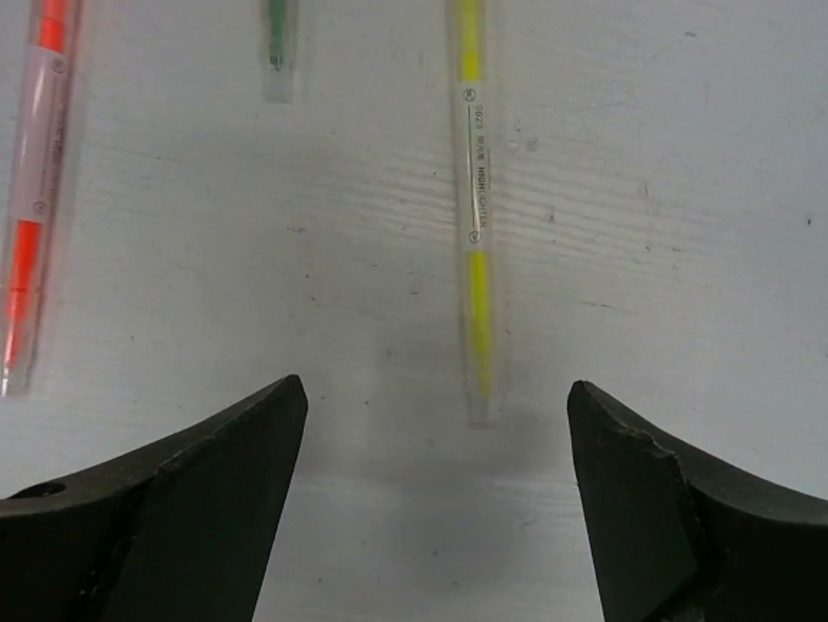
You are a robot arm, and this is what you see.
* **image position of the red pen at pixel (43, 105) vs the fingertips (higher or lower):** Higher
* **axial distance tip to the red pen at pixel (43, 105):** 0.069 metres
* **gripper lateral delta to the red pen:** Left: 0.114 metres
